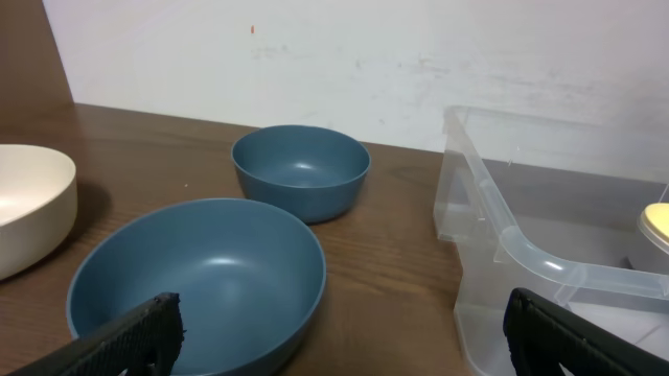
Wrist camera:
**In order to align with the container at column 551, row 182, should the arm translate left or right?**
right

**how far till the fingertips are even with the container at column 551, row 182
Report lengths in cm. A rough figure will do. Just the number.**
31

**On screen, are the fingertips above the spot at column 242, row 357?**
yes

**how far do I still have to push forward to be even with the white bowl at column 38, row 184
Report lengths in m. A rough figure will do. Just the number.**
0.25

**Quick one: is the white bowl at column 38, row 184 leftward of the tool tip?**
yes

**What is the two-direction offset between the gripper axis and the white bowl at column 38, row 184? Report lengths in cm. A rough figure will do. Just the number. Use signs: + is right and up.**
-31, -8

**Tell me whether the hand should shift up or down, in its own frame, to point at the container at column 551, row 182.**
down

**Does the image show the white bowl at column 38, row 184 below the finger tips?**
no

